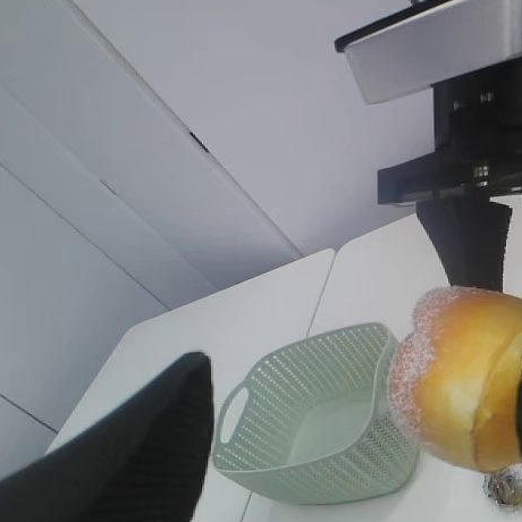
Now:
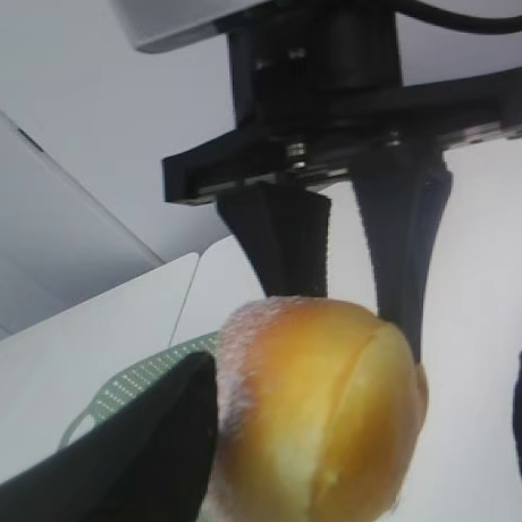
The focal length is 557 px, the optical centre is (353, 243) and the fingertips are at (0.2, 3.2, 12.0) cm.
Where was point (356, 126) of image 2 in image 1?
out of view
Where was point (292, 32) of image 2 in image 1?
[483, 80]
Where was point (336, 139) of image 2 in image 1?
[516, 163]
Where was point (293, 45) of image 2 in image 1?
[483, 91]
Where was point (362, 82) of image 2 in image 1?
out of view
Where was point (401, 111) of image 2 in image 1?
out of view
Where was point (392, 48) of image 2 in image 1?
out of view
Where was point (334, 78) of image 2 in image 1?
[517, 116]
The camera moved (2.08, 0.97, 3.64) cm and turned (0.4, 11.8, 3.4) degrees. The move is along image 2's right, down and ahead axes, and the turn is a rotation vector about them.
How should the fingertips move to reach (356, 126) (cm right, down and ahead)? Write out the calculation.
In image 1: out of view, so can't triangulate
Depth by eye ≈ 19.3 cm
Right of the camera = (x - centre x) × depth / focal length = (356 - 353) × 19.3 / 557 = 0.1 cm
Down from the camera = (y - centre y) × depth / focal length = (126 - 243) × 19.3 / 557 = -4.1 cm
From the fingertips = (right, down, depth) - fingertips = (0.1, -4.1, 19.3) - (0.2, 3.2, 12.0) = (-0.1, -7.3, 7.3) cm
Between the fingers? no
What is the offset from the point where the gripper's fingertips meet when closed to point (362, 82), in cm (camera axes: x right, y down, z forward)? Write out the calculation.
In image 1: out of view, so can't triangulate
Depth by eye ≈ 18.6 cm
Right of the camera = (x - centre x) × depth / focal length = (362 - 353) × 18.6 / 557 = 0.3 cm
Down from the camera = (y - centre y) × depth / focal length = (82 - 243) × 18.6 / 557 = -5.4 cm
From the fingertips = (right, down, depth) - fingertips = (0.3, -5.4, 18.6) - (0.2, 3.2, 12.0) = (0.1, -8.6, 6.6) cm
Between the fingers? no
